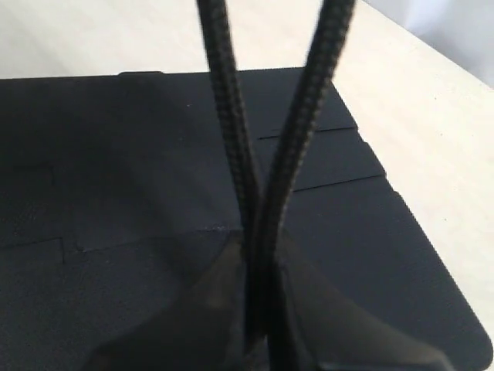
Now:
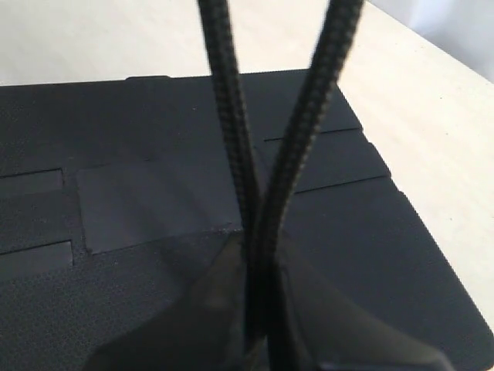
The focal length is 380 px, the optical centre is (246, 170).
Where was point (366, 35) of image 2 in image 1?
[361, 34]
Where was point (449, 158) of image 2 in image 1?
[444, 159]
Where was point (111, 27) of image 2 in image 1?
[104, 23]
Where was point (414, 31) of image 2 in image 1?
[409, 31]
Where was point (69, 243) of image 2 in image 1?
[58, 241]
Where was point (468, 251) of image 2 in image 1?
[462, 251]
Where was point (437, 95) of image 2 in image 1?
[432, 95]
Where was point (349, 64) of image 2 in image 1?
[343, 62]
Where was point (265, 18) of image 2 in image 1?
[260, 17]
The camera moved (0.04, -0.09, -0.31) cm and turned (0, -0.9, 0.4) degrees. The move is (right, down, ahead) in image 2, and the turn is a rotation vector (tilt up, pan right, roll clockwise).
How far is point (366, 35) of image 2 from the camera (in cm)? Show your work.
In image 1: (361, 34)
Lens distortion: small
Without the rotation = (361, 34) rotated by (0, 0.9, -0.4) degrees = (367, 33)
Shift in y = 33 - 35 = -2 px, too small to triangulate
Estimated depth ≈ 42.4 cm
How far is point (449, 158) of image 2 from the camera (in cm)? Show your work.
In image 1: (444, 159)
Lens distortion: small
Without the rotation = (444, 159) rotated by (0, 0.9, -0.4) degrees = (452, 157)
Shift in x = 452 - 449 = 3 px, too small to triangulate
Estimated depth ≈ 34.1 cm
